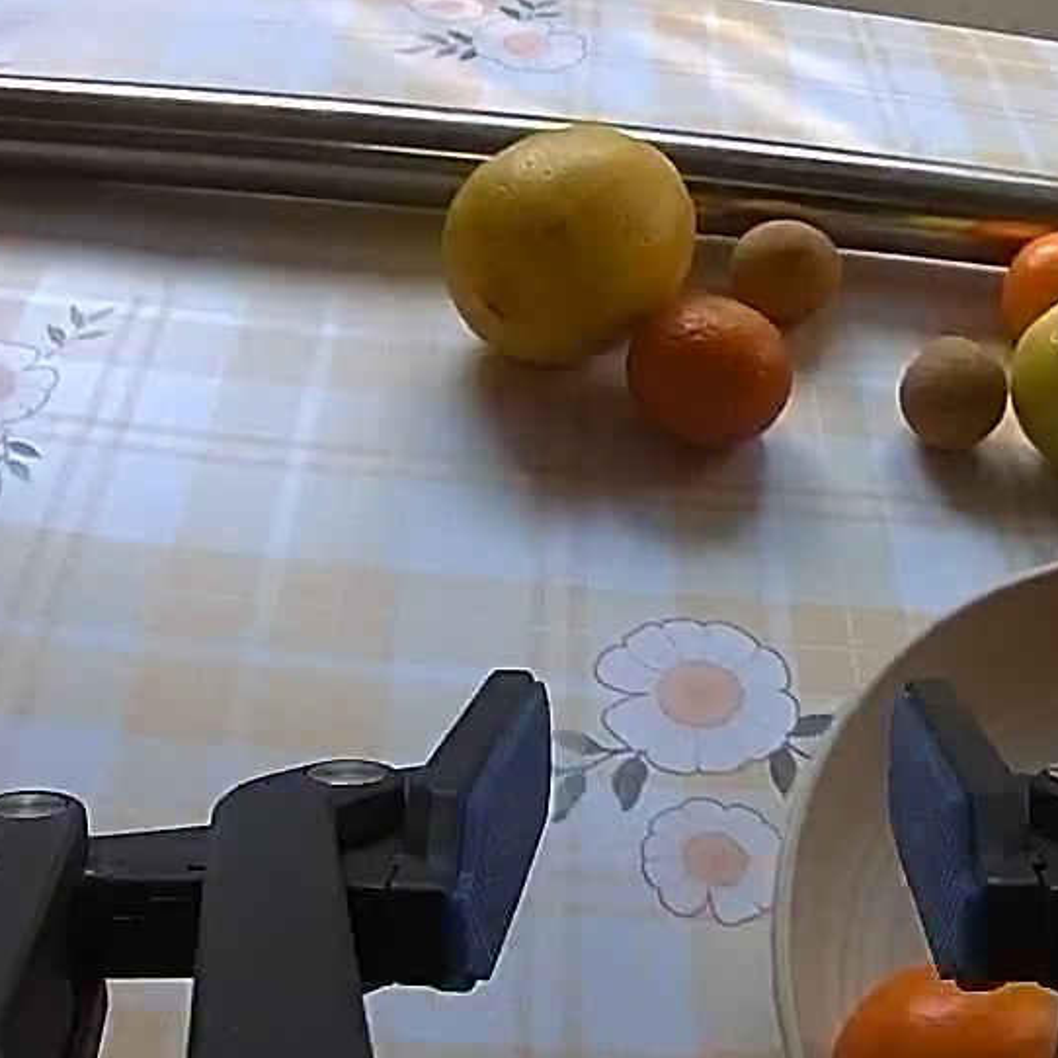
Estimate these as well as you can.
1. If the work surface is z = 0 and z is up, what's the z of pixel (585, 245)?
4.1 centimetres
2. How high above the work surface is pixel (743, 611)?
0.0 centimetres
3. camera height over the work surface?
22.2 centimetres
